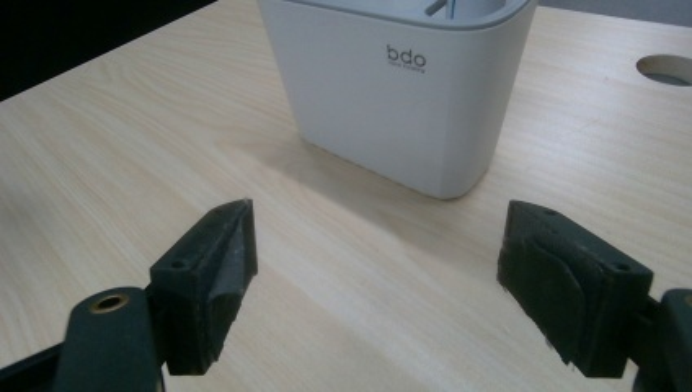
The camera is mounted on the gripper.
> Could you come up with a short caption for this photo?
A gripper approaches a white container on a wooden table.
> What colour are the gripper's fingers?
The gripper's fingers are black.
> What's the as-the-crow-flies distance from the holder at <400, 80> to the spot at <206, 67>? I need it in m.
0.290 meters
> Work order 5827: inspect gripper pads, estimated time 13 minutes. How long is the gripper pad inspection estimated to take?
13 minutes
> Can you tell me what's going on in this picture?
Two gripper fingers reach over a light wood-grain tabletop toward a white container with lettering on its front, and there is a round hole in the surface at the right.
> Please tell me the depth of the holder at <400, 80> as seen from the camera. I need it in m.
0.173 meters
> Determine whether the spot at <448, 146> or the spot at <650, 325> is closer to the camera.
the spot at <650, 325>
